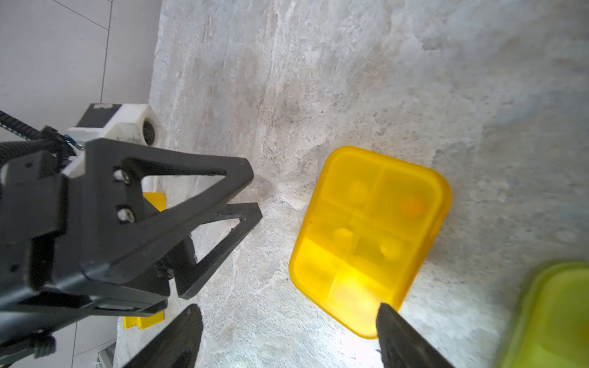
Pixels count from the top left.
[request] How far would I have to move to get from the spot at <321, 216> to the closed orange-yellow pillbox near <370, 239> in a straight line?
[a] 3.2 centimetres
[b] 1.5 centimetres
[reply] [a] 3.2 centimetres
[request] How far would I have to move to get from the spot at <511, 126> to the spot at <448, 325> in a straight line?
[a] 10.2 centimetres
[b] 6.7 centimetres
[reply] [a] 10.2 centimetres
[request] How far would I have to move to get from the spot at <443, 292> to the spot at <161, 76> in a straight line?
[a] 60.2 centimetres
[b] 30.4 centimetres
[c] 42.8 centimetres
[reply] [c] 42.8 centimetres
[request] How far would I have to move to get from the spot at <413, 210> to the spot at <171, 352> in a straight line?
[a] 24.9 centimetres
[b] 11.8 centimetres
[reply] [b] 11.8 centimetres
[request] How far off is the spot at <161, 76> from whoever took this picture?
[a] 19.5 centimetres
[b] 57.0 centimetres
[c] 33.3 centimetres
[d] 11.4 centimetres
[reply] [c] 33.3 centimetres
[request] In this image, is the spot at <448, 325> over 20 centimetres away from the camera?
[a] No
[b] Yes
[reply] [a] No
